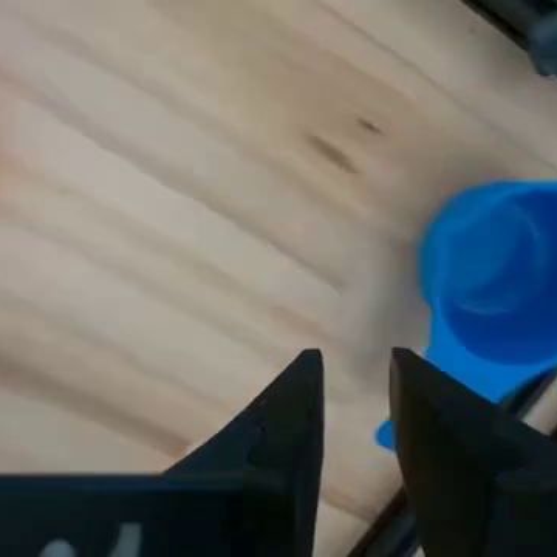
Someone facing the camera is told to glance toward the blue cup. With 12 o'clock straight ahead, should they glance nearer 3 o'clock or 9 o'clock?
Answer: 9 o'clock
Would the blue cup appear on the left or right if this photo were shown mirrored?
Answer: left
